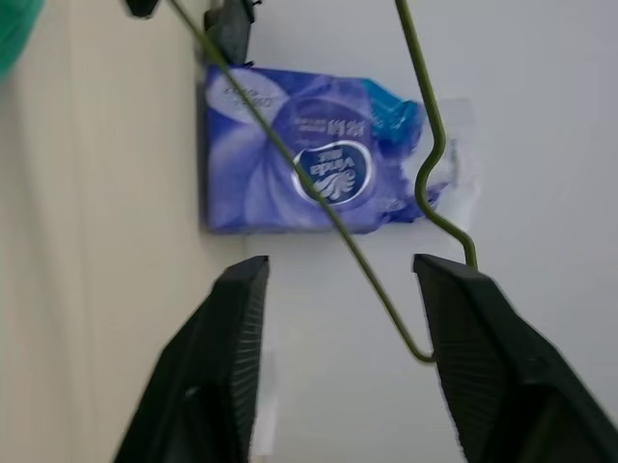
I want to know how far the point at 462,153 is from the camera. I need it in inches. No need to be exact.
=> It's about 24 inches away.
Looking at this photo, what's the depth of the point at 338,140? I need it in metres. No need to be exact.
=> Depth: 0.56 metres.
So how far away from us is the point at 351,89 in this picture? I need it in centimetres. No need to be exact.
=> The depth is 57 centimetres.
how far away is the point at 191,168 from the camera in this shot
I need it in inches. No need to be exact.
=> The camera is 20 inches from the point at 191,168.
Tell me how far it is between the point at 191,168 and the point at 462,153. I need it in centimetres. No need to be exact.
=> About 42 centimetres.
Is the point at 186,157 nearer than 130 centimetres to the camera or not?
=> Yes.
